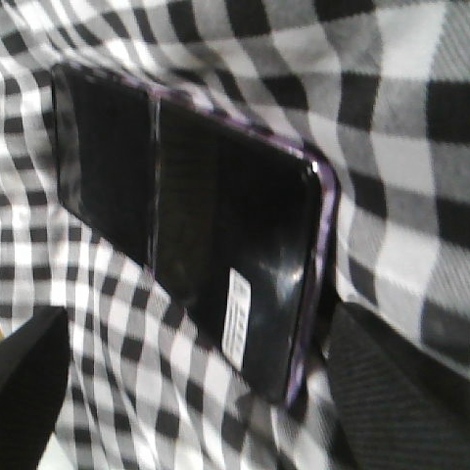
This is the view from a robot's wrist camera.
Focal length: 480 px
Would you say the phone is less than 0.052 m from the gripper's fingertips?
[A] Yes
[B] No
A
